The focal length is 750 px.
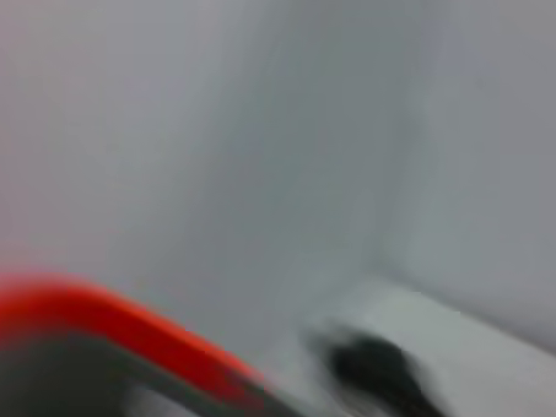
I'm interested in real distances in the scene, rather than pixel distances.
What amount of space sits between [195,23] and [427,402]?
30.3 centimetres

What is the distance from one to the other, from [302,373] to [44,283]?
0.35 metres

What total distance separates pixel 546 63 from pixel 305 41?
1.067ft

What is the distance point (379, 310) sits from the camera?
0.87 m

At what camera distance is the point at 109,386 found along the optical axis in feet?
1.39

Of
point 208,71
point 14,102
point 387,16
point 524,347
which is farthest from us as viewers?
point 524,347

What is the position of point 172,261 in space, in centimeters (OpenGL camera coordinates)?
(-7.9, -4.0, -55.3)

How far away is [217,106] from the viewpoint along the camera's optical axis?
0.53 meters

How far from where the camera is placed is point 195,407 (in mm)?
394

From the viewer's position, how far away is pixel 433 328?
0.86 m

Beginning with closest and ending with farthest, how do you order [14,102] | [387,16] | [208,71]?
[14,102]
[208,71]
[387,16]

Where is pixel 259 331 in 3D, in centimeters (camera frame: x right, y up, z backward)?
(-1.8, -11.9, -71.8)

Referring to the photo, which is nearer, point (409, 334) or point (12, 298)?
point (12, 298)

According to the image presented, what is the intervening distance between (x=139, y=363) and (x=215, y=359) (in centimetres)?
5.2

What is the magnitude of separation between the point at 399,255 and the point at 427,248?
39mm

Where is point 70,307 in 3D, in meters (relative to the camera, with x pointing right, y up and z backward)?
(-0.119, -0.057, -0.425)

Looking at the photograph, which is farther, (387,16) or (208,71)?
(387,16)

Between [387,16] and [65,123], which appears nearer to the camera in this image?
[65,123]

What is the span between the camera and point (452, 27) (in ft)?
2.74

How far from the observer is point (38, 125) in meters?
0.41

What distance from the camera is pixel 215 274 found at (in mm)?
610

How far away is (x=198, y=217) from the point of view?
56.0 centimetres

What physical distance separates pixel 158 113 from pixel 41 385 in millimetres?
184
